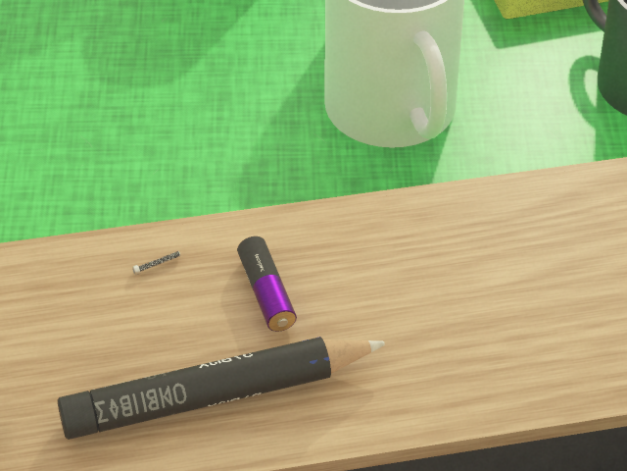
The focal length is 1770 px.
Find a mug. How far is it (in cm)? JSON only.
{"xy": [392, 68], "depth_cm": 109.4}
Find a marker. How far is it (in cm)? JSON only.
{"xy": [207, 385], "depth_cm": 77.7}
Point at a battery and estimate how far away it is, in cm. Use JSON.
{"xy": [266, 284], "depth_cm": 82.2}
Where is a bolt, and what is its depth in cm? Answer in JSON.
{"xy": [155, 263], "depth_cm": 84.6}
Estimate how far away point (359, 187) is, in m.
1.12
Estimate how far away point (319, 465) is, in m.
0.77
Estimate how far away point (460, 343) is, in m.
0.82
